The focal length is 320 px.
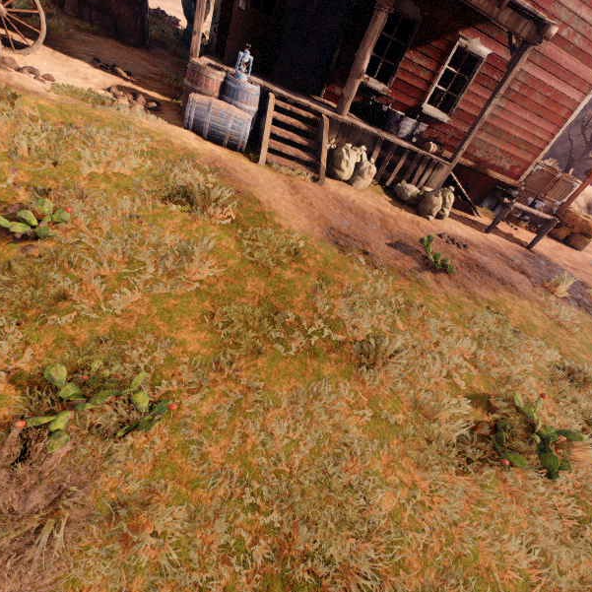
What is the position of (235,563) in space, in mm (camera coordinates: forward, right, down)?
(2047, -397, 1765)

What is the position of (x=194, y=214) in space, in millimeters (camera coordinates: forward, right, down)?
(3709, -1199, -962)

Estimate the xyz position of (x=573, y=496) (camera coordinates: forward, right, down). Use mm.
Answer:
(3027, 2643, 1916)

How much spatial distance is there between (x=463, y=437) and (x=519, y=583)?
3.43ft

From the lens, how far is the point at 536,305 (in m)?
5.70

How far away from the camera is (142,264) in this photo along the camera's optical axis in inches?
122

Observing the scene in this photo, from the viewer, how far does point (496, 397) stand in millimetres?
3488

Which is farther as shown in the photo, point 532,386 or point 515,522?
point 532,386

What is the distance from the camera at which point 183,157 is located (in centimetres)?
437

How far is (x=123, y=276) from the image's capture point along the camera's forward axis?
2.99m

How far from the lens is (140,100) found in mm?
5481

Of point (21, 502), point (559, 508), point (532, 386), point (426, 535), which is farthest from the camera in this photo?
point (532, 386)

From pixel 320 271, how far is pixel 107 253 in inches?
91.3

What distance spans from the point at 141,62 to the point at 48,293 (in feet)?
26.8

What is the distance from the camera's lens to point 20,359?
2387 millimetres

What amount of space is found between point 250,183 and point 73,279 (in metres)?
2.76

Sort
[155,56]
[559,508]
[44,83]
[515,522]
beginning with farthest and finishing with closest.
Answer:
[155,56] > [44,83] > [559,508] > [515,522]

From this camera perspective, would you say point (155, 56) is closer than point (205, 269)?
No

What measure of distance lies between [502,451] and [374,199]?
5.17 m

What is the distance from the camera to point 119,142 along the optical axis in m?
3.76

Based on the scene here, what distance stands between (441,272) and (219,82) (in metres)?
4.96

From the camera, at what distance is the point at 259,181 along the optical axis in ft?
15.9

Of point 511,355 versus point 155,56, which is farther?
point 155,56
